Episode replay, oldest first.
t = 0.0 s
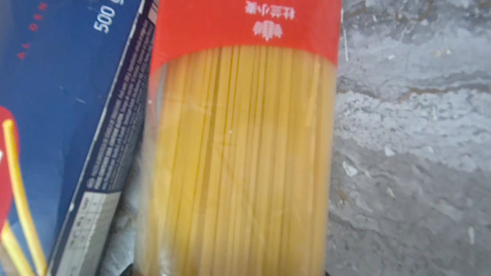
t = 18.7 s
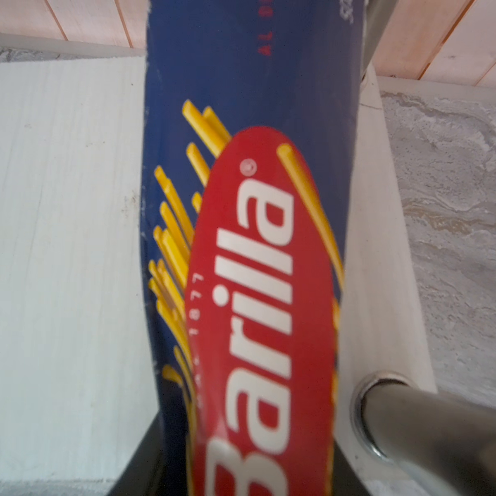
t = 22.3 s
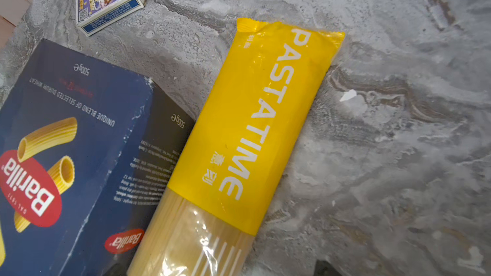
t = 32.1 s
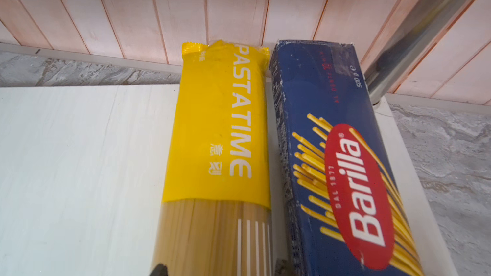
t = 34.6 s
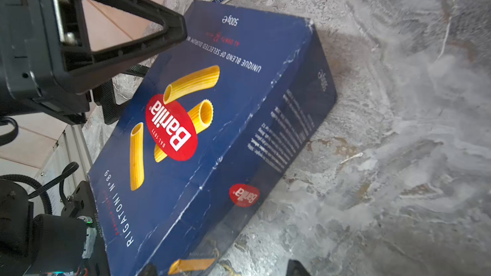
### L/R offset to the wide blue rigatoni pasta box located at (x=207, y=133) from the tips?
0.004 m left.

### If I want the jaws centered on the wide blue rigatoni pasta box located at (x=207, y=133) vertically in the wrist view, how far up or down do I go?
0.034 m up.

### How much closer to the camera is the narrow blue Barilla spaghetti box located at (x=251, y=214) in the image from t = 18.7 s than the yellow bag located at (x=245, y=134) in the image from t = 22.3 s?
0.097 m.

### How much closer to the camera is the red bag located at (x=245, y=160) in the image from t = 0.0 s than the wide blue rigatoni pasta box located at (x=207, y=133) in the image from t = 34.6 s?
0.067 m.

